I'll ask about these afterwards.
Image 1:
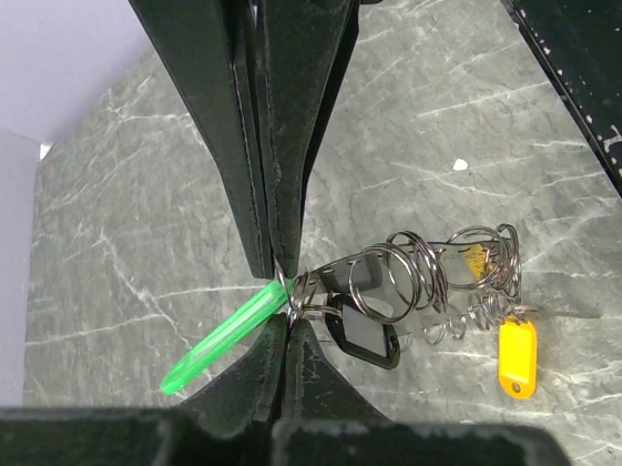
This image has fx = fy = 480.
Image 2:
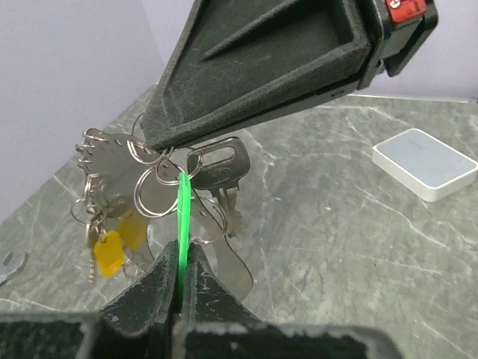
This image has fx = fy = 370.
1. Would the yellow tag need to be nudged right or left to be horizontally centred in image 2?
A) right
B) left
A) right
